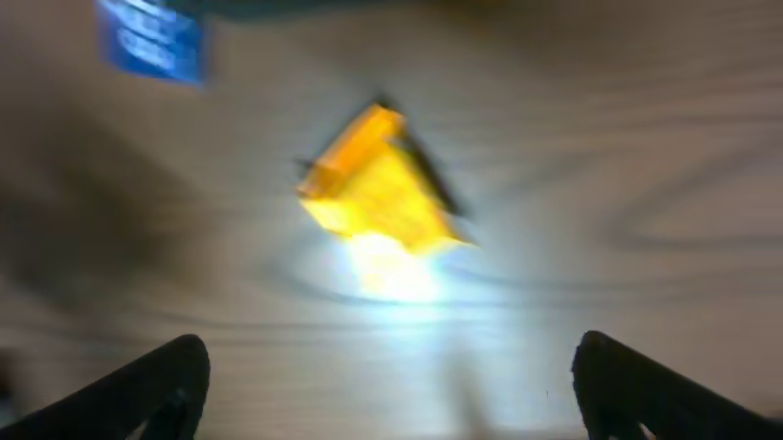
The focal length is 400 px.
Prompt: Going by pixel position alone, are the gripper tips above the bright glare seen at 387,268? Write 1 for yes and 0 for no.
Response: 0.

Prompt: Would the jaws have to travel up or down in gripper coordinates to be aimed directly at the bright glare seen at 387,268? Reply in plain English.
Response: To aim directly at the bright glare seen at 387,268, the end effector must shift, in its own frame, down.

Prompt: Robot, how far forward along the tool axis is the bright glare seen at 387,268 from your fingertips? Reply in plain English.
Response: The fingertips would draw level with the bright glare seen at 387,268 after a forward move of 3.9 in.

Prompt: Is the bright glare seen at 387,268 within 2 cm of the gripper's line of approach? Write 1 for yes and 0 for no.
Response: 0

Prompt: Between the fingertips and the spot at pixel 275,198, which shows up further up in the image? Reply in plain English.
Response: The spot at pixel 275,198 is further up in the image.

